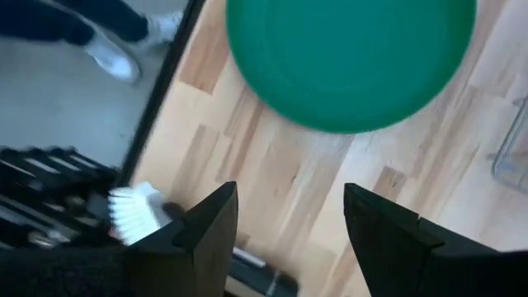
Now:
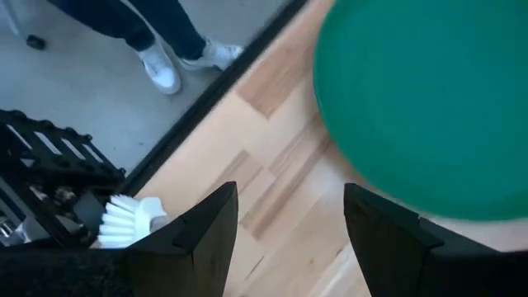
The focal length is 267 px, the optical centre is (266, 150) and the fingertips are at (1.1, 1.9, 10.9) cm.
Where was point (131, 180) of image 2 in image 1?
[122, 172]
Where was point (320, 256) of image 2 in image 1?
[281, 186]
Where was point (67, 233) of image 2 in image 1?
[91, 228]
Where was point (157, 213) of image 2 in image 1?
[150, 192]
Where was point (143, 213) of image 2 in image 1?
[139, 195]
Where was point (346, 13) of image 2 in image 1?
out of view
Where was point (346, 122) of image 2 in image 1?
[271, 82]
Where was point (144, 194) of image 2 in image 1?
[135, 180]
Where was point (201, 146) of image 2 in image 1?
[167, 130]
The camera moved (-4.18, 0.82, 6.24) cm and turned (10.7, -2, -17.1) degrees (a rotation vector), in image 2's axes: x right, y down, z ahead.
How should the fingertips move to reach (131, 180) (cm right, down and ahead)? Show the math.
Match in image 1: (122, 172)
Lens distortion: small
Corrected for the turn = (122, 172) rotated by (-10.7, 2, 17.1) degrees = (124, 179)
Parallax in x = 124 − 131 = -7 px, too small to triangulate
Estimated depth ≈ 26.9 cm
Right of the camera = (x − centre x) × depth / focal length = (131 − 266) × 26.9 / 267 = -13.6 cm
Down from the camera = (y − centre y) × depth / focal length = (180 − 150) × 26.9 / 267 = 3.0 cm
Offset = (right, down, depth) − fingertips = (-13.6, 3.0, 26.9) − (1.1, 1.9, 10.9) = (-14.7, 1.1, 16.0) cm
If I closed now, would that point be between the fingertips? no
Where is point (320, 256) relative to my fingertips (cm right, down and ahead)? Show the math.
Match in image 1: (281, 186)
Lens distortion: small
Corrected for the turn = (281, 186) rotated by (-10.7, 2, 17.1) degrees = (272, 243)
Parallax in x = 272 − 320 = -48 px
Pixels from centre = 272 − 266 = 6 px
Depth = (focal length × move right − pixels from centre × move ahead) / parallax = (267 × (-4.18) − 6 × 6.24) / (-48) = (-1116.06 − 37.44) / (-48) = -1153.5 / (-48) = 24.0 cm
Right of the camera = (x − centre x) × depth / focal length = (320 − 266) × 24.0 / 267 = 4.9 cm
Down from the camera = (y − centre y) × depth / focal length = (256 − 150) × 24.0 / 267 = 9.5 cm
Offset = (right, down, depth) − fingertips = (4.9, 9.5, 24.0) − (1.1, 1.9, 10.9) = (3.8, 7.6, 13.1) cm
If I closed now, would that point be between the fingertips? no
